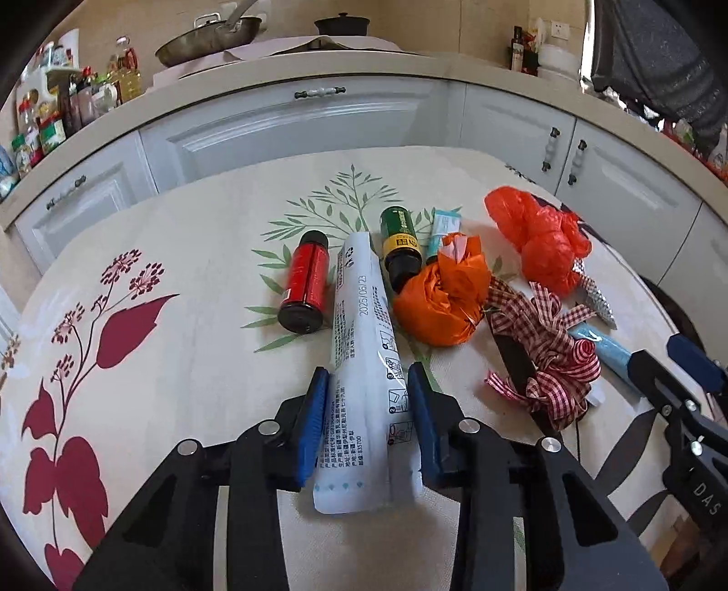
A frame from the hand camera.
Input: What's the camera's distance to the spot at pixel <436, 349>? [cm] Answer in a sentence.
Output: Relative to the camera, the spot at pixel <436, 349> sits at a depth of 13.9 centimeters.
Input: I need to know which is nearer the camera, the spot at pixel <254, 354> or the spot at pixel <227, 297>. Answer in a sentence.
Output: Depth-wise, of the spot at pixel <254, 354> and the spot at pixel <227, 297>, the nearer is the spot at pixel <254, 354>.
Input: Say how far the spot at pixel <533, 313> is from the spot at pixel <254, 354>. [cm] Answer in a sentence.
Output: The vector from the spot at pixel <533, 313> to the spot at pixel <254, 354> has a length of 14.4 centimeters.
